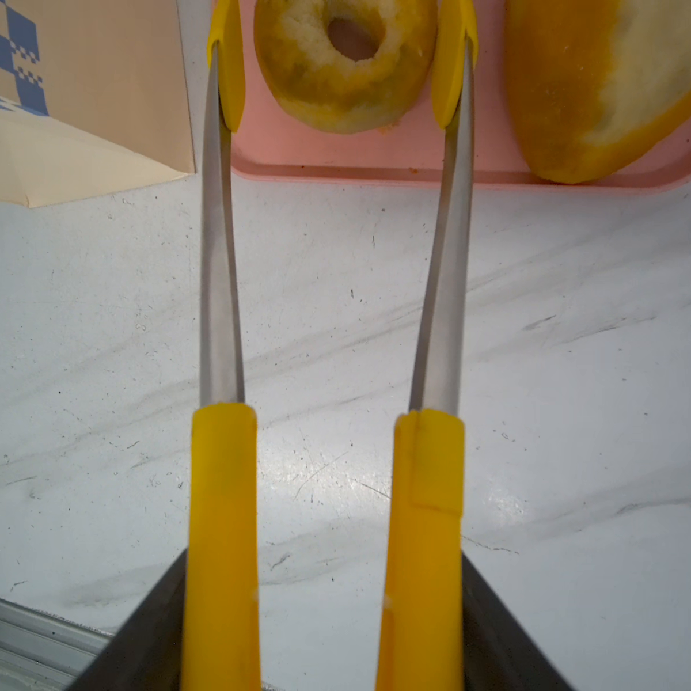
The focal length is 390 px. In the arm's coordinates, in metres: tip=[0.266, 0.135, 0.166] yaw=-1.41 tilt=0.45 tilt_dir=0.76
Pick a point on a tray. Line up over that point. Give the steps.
Tray: pixel (281, 150)
Spot straight below the gripper: (390, 409)
Offset right in the picture ≈ -0.070 m
Offset up in the picture ≈ 0.151 m
Picture right, in the arm's axes = (cos(yaw), sin(yaw)) = (cos(-1.41), sin(-1.41)) = (0.160, -0.987)
Picture up, in the arm's axes = (-sin(yaw), cos(yaw)) = (0.987, 0.160)
Move = offset right × picture right + offset up × picture up = -0.070 × (0.160, -0.987) + 0.151 × (0.987, 0.160) = (0.138, 0.093) m
Target = tip + move = (0.266, 0.135) + (0.138, 0.093) = (0.404, 0.228) m
Distance to move = √(0.138² + 0.093²) = 0.166 m
Lined up before the move (within 0.02 m)? 0.166 ≥ 0.02, so no
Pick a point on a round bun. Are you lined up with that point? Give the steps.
Round bun: pixel (343, 94)
Spot straight below the gripper: (390, 409)
Offset right in the picture ≈ -0.022 m
Offset up in the picture ≈ 0.159 m
Picture right, in the arm's axes = (cos(yaw), sin(yaw)) = (cos(-1.41), sin(-1.41)) = (0.160, -0.987)
Picture up, in the arm's axes = (-sin(yaw), cos(yaw)) = (0.987, 0.160)
Move = offset right × picture right + offset up × picture up = -0.022 × (0.160, -0.987) + 0.159 × (0.987, 0.160) = (0.153, 0.047) m
Target = tip + move = (0.266, 0.135) + (0.153, 0.047) = (0.419, 0.182) m
Distance to move = √(0.153² + 0.047²) = 0.160 m
Lined up (within 0.02 m)? 0.160 ≥ 0.02, so no
